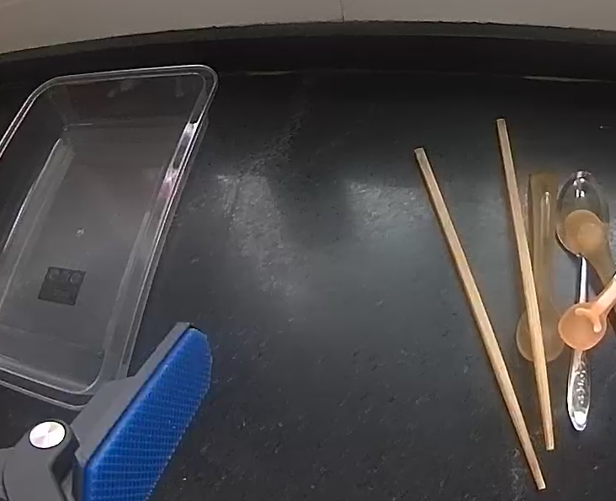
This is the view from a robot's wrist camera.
closest between the point at [53, 429] and the point at [176, 455] ... point at [53, 429]
larger camera distance the point at [489, 442] or the point at [232, 17] ... point at [232, 17]
distance from the point at [489, 442] to the point at [53, 429] (mm) ... 234
estimated depth of the point at [391, 352] (mm) ... 293
the point at [391, 352] distance from the point at [176, 455] (mm) ... 144
the point at [48, 236] to the point at [228, 426] dist (mm) ... 222
the point at [228, 426] distance from lens (mm) ... 290
